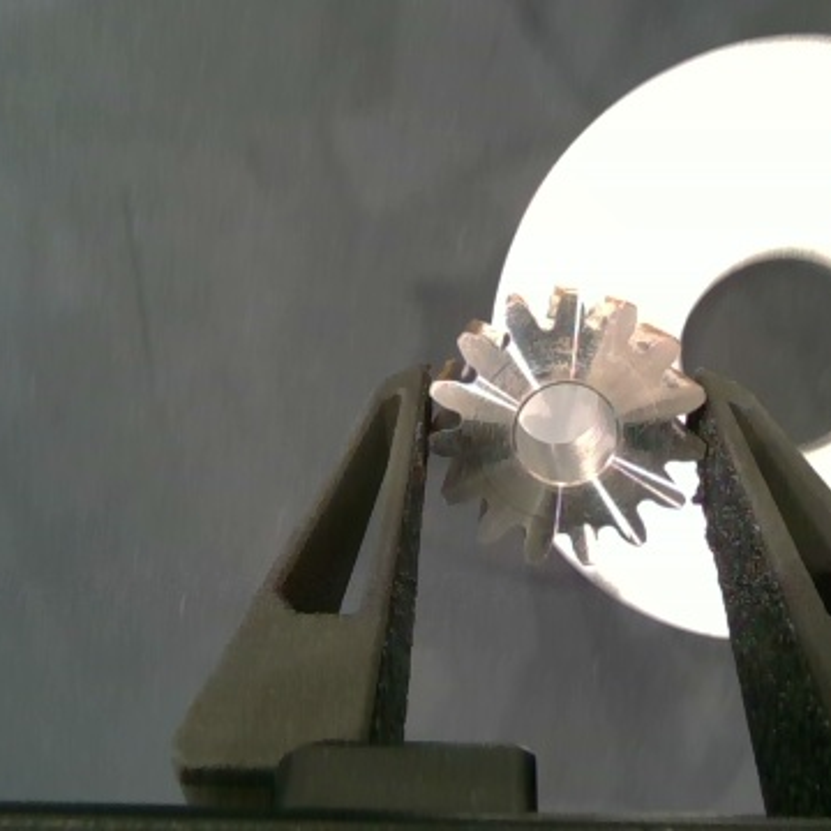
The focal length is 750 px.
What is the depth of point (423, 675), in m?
0.194
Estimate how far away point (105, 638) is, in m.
0.193
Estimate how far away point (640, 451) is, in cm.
11.2
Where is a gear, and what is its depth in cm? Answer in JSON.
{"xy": [571, 402], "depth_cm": 11.1}
